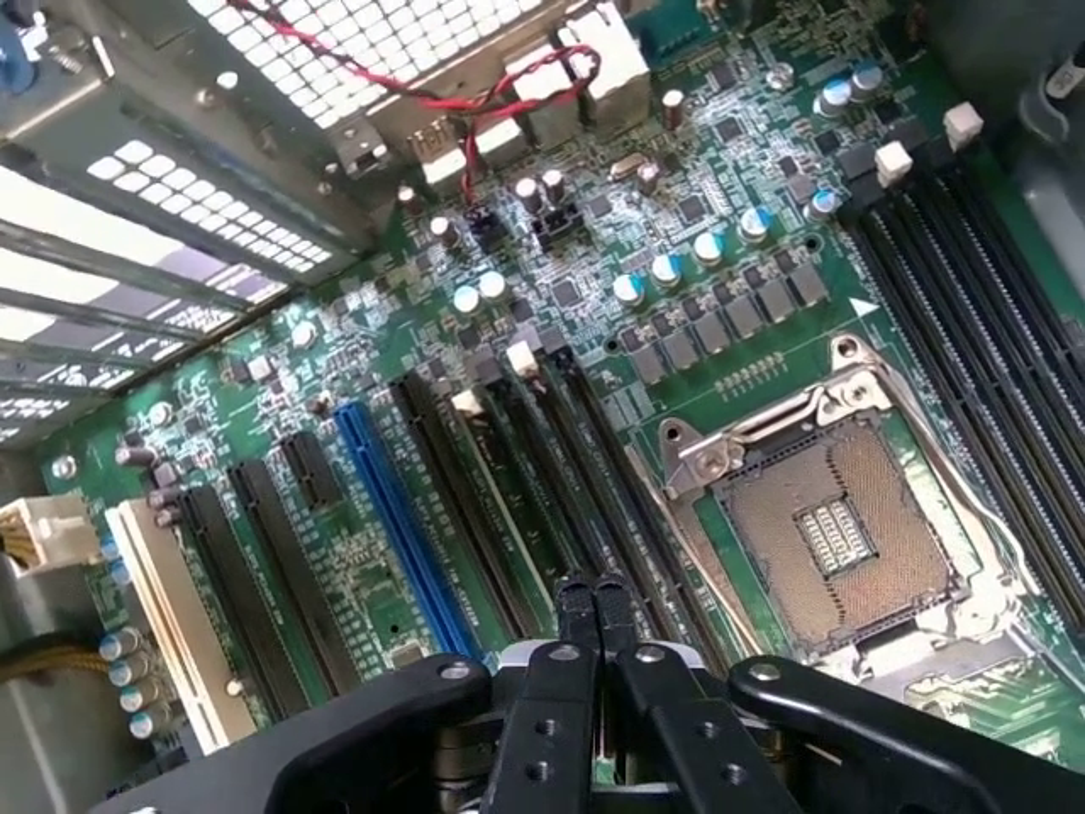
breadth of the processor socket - 5 cm.
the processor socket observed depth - 19 cm.
